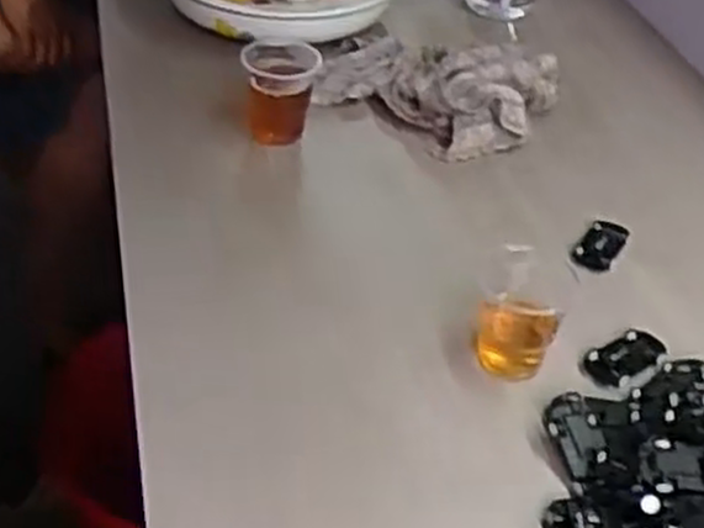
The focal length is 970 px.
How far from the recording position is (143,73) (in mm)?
953

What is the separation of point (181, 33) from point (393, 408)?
502mm

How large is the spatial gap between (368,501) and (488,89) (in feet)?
1.377

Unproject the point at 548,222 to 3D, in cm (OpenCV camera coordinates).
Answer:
(15.7, -3.3, 77.5)

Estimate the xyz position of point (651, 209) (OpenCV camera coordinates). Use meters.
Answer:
(0.245, -0.045, 0.791)

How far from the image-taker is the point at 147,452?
59.8cm

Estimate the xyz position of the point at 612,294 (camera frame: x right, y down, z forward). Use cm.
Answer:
(19.7, 2.3, 73.2)

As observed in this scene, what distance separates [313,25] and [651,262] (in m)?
0.384

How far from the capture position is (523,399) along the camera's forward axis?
634mm

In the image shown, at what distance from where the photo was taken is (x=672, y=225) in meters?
0.777

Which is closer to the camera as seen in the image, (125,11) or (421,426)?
(421,426)

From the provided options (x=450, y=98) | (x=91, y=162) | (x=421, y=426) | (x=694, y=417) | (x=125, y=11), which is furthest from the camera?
(x=91, y=162)

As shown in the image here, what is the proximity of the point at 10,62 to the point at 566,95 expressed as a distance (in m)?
0.742

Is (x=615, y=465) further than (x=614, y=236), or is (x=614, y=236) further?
(x=614, y=236)

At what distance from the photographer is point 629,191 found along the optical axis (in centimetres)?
82.3

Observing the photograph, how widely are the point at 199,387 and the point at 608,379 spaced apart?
0.899 ft

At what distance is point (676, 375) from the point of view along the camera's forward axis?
0.643m

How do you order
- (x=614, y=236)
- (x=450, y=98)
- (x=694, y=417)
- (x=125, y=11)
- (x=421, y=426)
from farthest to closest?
(x=125, y=11) → (x=450, y=98) → (x=614, y=236) → (x=421, y=426) → (x=694, y=417)

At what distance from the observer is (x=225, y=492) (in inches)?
22.79

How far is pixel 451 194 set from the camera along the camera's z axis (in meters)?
0.806

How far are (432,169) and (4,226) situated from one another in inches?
24.24

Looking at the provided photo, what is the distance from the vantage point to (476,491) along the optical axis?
0.581 m

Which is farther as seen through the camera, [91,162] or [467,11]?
[91,162]
